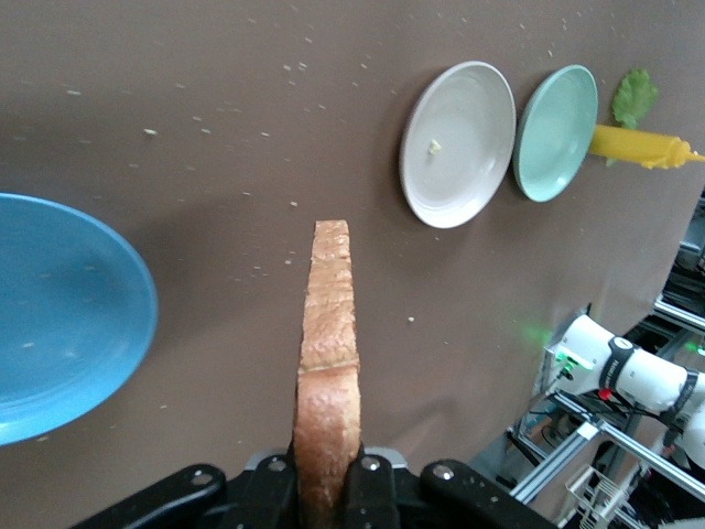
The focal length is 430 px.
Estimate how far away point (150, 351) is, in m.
0.40
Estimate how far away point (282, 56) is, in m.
0.37
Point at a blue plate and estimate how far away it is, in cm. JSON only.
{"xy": [77, 287], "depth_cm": 32.9}
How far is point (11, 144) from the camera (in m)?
0.28
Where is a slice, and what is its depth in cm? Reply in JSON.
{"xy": [326, 416], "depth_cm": 11.0}
